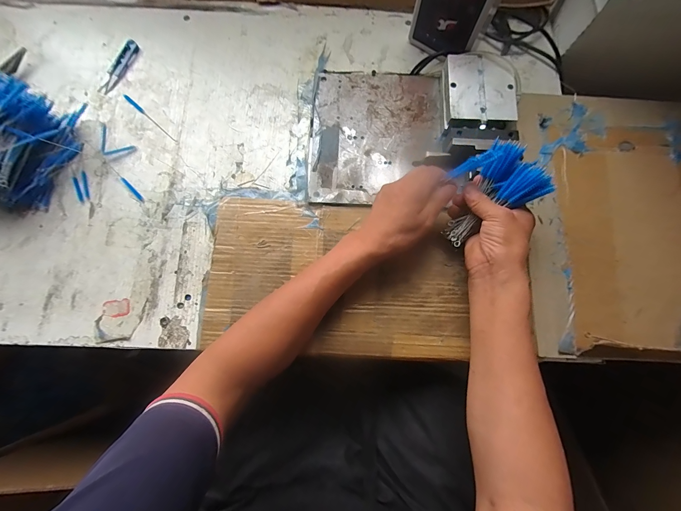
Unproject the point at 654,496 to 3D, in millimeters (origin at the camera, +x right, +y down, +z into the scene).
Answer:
(644, 494, 596)

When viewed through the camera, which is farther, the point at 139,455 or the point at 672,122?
the point at 672,122

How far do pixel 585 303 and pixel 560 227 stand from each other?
11.2 centimetres

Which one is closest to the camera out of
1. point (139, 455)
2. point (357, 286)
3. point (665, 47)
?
point (139, 455)

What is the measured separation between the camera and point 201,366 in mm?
314

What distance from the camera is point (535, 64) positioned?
499mm

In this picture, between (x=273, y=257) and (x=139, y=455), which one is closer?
(x=139, y=455)

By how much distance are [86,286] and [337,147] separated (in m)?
0.41

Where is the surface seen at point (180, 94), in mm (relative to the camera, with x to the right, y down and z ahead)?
(-266, -269, 485)

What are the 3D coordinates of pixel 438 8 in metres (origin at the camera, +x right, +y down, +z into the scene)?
(0.146, -0.367, 0.432)

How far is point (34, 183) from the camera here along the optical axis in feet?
1.38

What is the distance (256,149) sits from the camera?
46.2cm

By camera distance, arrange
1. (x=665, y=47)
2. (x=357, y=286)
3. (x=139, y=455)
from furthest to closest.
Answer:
(x=665, y=47) > (x=357, y=286) > (x=139, y=455)

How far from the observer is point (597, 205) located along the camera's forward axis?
438 millimetres

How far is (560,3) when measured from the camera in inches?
19.72

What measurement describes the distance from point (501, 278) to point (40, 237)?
0.64 meters

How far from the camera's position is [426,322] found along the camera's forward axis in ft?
1.32

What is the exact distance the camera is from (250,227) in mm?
427

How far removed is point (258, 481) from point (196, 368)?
212 mm

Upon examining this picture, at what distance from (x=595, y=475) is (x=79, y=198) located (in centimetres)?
121.0

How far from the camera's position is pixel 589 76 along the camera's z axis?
0.49 meters

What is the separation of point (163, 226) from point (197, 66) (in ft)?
0.94
